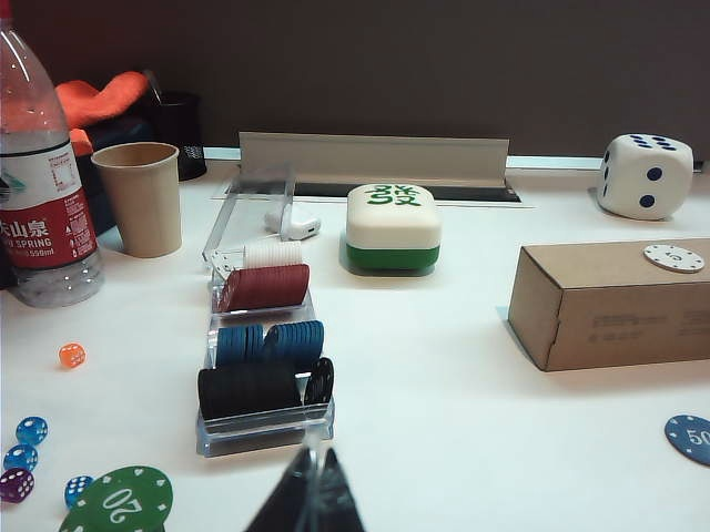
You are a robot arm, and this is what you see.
1. Which would the camera see as farther away: the spot at pixel column 173, row 277 or the spot at pixel column 690, row 421?
the spot at pixel column 173, row 277
2. i need the depth for the spot at pixel column 77, row 508
about 7.7 inches
3. What is the distance between the spot at pixel column 690, row 421 and the spot at pixel column 516, row 308, measured point to point?
about 5.1 inches
4. How far off is the spot at pixel column 171, row 113 from whoever took this picture?
about 24.6 inches
5. the depth at the spot at pixel column 87, row 339?
about 14.7 inches
6. Estimate the distance between the camera and the spot at pixel column 657, row 71.
about 26.7 inches
